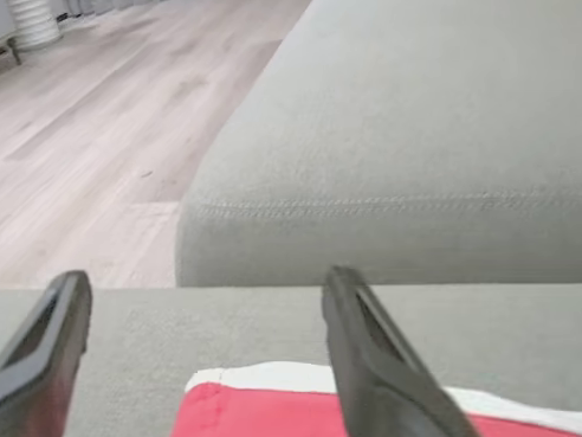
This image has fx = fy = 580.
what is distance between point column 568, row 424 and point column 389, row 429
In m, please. Estimated: 0.165 meters.
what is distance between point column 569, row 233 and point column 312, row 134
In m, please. Estimated: 0.240 meters.
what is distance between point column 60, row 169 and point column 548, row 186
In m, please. Estimated: 1.391 meters.
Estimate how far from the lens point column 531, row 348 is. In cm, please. Roughly 29.4 centimeters from the viewpoint.
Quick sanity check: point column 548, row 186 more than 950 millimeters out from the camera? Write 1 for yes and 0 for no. 0
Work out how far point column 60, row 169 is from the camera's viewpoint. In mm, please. Roughly 1584 millimeters.
